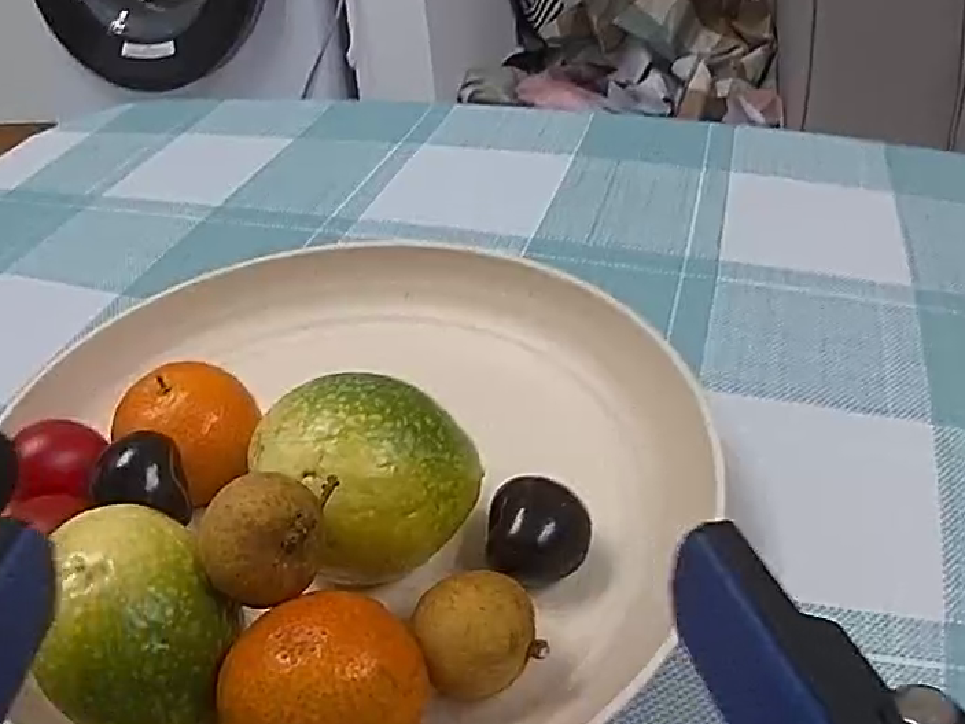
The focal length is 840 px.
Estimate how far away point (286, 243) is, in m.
0.378
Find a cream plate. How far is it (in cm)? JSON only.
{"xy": [549, 374], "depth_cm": 26.3}
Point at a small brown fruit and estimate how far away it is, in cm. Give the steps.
Pixel: (260, 522)
Opposite edges: (259, 474), (259, 606)
Size in the image = 606 - 474 = 132 px
Physical size ≈ 2.8 cm
Distance = focal length * physical size / size in the image = 840 * 2.8 / 132 = 17.8 cm
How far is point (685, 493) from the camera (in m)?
0.198
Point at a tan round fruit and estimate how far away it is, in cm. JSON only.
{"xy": [474, 621], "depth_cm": 16.6}
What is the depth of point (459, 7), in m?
1.487
